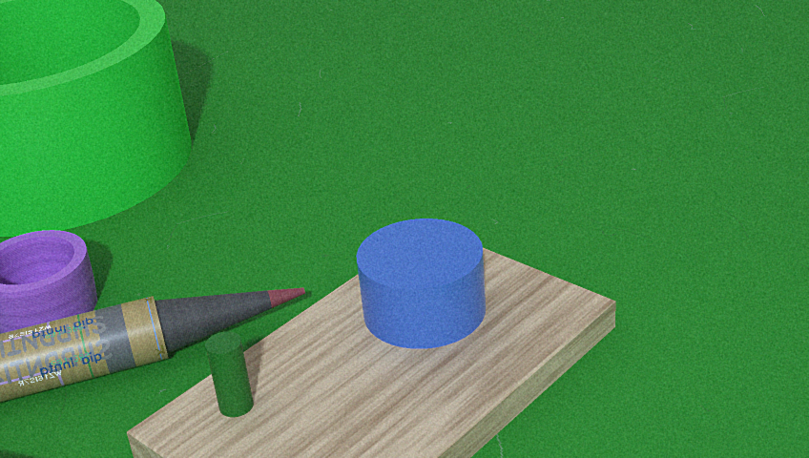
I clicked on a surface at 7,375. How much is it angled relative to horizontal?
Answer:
71 deg.
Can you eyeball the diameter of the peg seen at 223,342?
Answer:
0.3 in.
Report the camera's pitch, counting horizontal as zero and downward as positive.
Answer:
32 deg.
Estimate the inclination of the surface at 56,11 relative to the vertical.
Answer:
0 deg.
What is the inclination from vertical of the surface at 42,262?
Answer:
2 deg.
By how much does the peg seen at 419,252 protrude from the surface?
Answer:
0.7 in.
